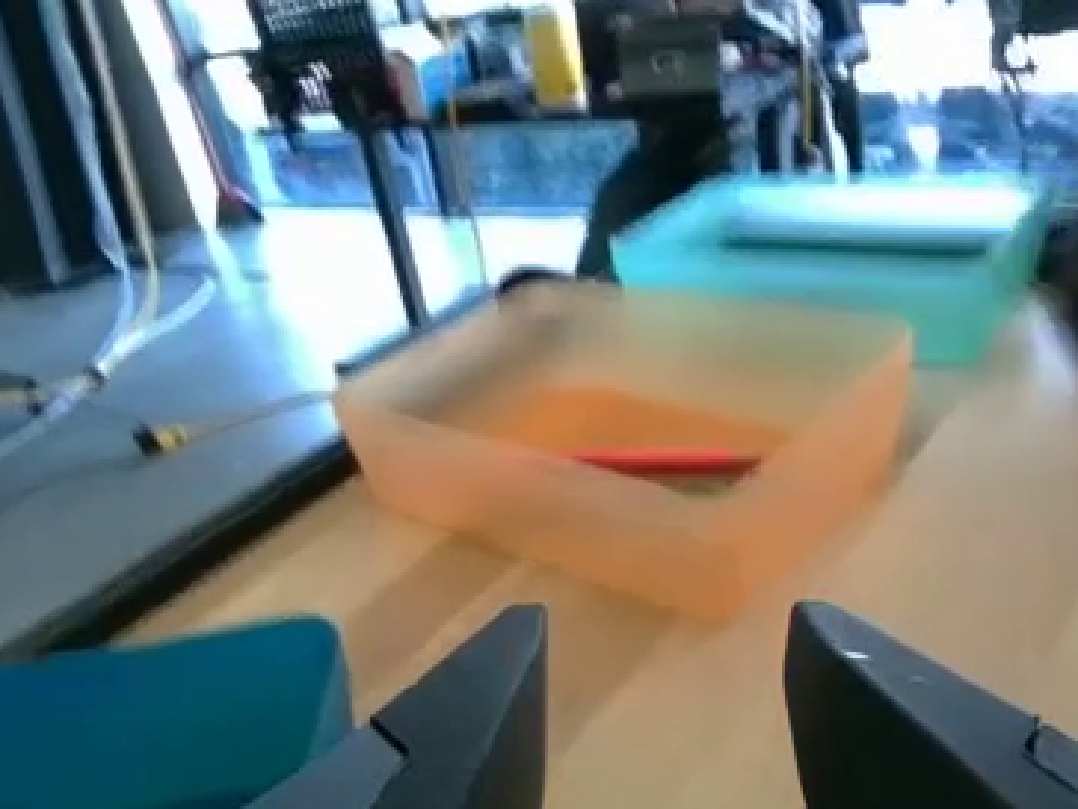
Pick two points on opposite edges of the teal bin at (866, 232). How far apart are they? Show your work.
Actual span ≈ 26.8 cm
Edge pixels: (620, 271), (1032, 271)
Span in the image = 1032 - 620 = 412 px
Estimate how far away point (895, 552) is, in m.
0.43
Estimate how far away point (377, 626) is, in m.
0.44
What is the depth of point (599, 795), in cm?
33.5
